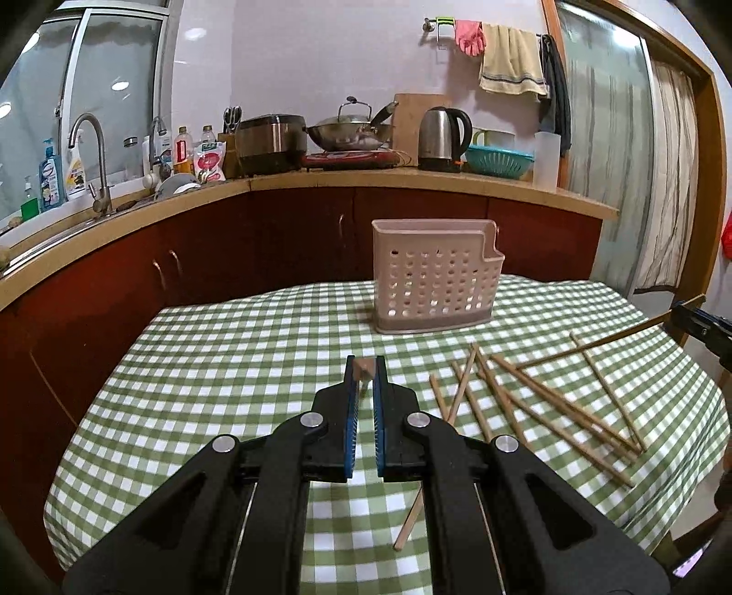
Input: Less than 5 inches from the camera: is that where the point at (x=161, y=421) is?
Output: no
Input: How much deeper does the point at (x=203, y=147) sit in the image than the point at (x=411, y=447)? No need to be exact.
Output: around 32 inches
Input: How far is the point at (x=226, y=298) from where the picture was taken? No need to be exact.
Output: around 31 inches
Input: Which of the two, the point at (x=228, y=387) or the point at (x=128, y=298), is further from the camera?
Output: the point at (x=128, y=298)
Input: What is the depth value of the point at (x=543, y=326)? No need to be exact.
Output: around 15 inches
